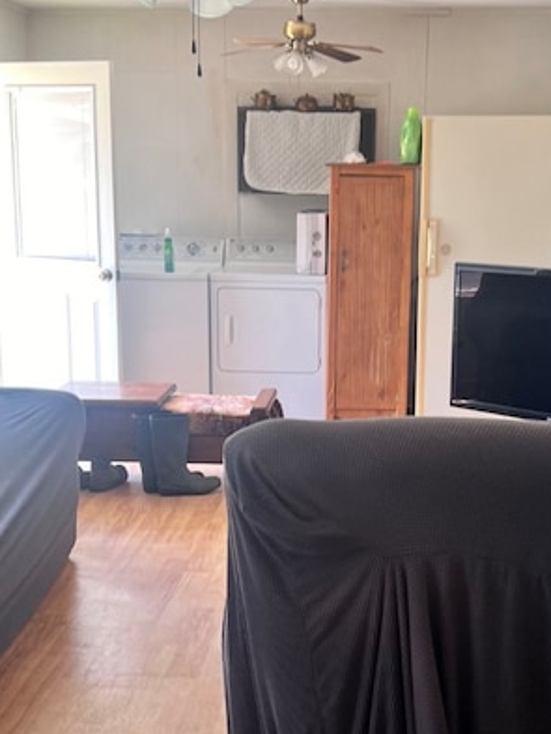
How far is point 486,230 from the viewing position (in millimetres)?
5811

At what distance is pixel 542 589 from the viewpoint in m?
1.86

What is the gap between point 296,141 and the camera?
6.51 metres

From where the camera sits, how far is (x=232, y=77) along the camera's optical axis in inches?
258

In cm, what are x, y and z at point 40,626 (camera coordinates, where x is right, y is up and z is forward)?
(-75, -83, 353)

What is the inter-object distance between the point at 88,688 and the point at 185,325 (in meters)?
3.43

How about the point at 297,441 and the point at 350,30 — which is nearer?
the point at 297,441

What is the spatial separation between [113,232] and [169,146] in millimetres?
964

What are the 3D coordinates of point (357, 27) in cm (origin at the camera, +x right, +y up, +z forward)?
(47, 193, 644)

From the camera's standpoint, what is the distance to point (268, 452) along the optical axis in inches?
75.8

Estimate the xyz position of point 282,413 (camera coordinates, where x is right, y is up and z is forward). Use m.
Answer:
(0.04, -0.24, 5.72)

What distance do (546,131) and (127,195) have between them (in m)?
2.51

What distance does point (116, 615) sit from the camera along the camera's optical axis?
360cm

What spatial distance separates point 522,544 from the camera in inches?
72.9

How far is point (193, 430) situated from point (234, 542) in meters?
2.89

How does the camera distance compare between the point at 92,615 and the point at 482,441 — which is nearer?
the point at 482,441

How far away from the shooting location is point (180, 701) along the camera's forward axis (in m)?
3.01

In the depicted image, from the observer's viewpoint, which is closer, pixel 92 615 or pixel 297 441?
pixel 297 441

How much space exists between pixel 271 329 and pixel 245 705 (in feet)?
13.8

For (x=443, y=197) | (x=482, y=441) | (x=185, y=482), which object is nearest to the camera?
(x=482, y=441)

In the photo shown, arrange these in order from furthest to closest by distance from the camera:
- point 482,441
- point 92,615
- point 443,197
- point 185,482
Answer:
point 443,197, point 185,482, point 92,615, point 482,441

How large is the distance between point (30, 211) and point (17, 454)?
2.82 m

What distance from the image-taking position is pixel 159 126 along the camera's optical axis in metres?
6.66
